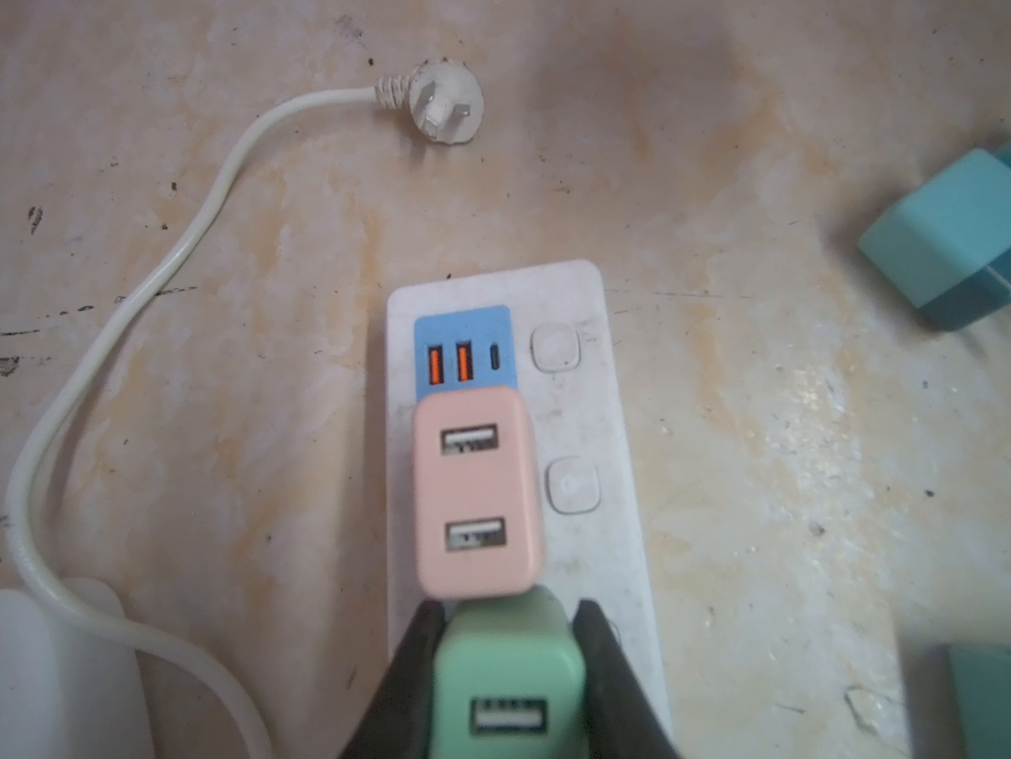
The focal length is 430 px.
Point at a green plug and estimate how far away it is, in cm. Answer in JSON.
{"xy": [507, 694], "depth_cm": 6.9}
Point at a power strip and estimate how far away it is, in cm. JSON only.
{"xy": [578, 413], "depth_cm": 13.7}
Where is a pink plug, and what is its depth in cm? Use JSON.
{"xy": [475, 490], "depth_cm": 8.8}
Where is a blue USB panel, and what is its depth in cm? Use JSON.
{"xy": [462, 347], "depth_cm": 14.7}
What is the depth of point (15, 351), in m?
0.207
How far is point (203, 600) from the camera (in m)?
0.165
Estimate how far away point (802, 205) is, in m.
0.178
